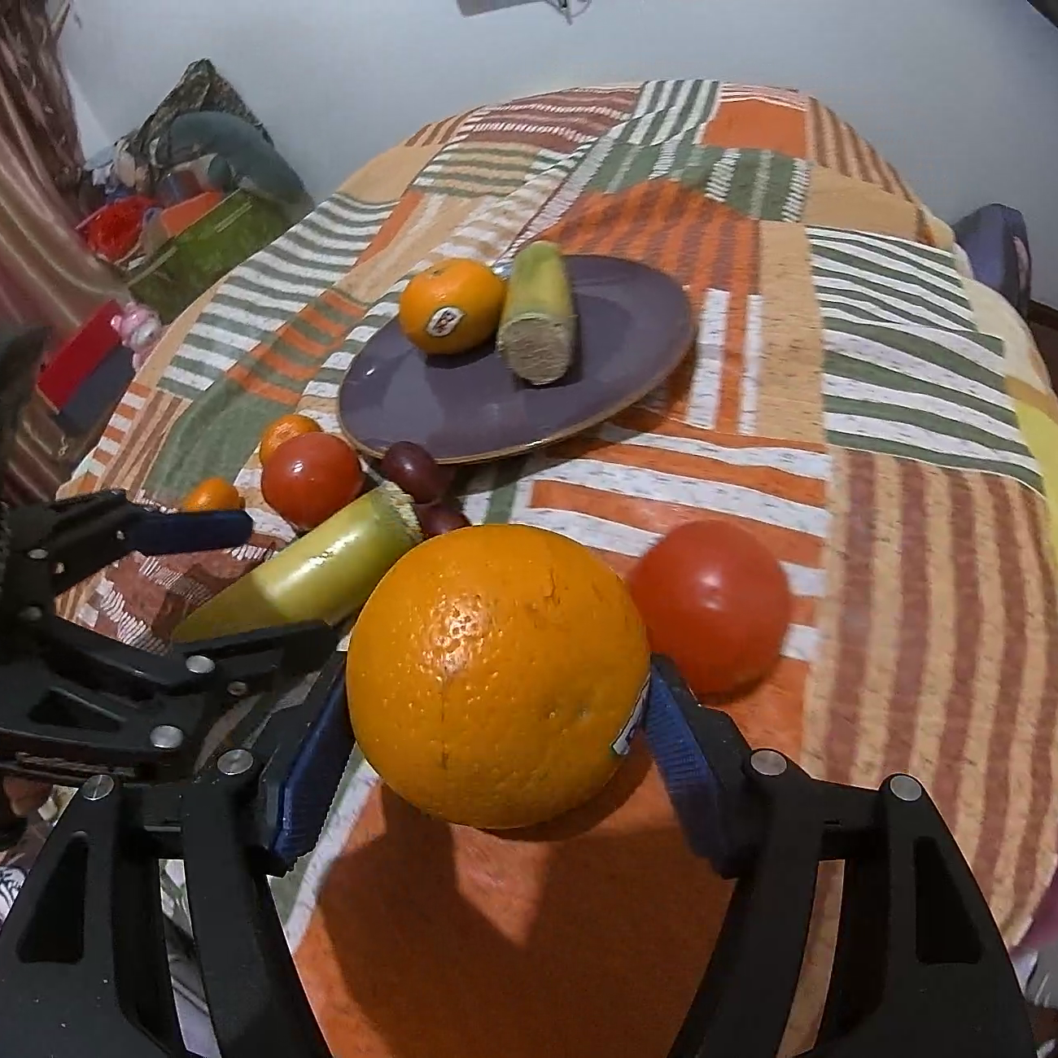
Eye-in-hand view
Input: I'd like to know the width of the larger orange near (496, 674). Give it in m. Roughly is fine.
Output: 0.06 m wide.
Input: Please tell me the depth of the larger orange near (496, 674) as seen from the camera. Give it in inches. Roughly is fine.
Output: Looks like 3 in.
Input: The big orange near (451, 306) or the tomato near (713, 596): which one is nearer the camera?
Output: Should be the tomato.
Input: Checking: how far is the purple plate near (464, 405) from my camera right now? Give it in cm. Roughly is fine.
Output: It's 25 cm away.
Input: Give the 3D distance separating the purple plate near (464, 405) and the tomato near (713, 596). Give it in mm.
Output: Just about 166 mm.
